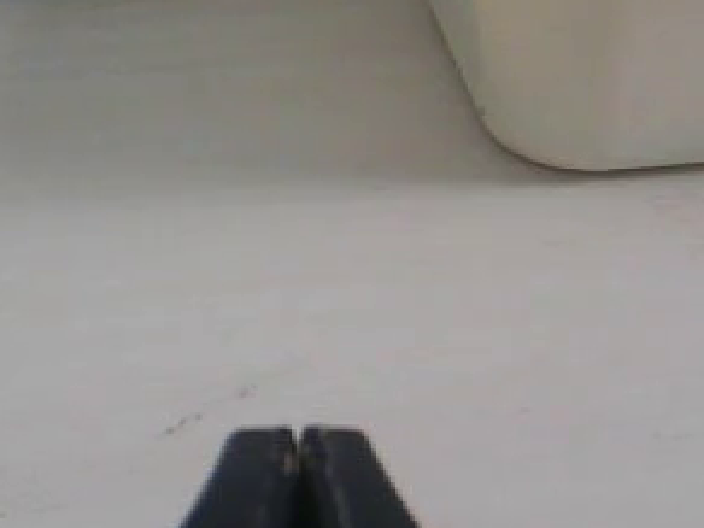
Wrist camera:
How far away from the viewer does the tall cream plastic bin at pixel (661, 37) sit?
I'd say 45.1 cm.

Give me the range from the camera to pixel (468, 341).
Roughly 41.1 cm from the viewpoint.

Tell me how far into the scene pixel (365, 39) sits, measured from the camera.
Maybe 60.1 cm.

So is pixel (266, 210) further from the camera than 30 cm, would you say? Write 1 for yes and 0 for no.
1

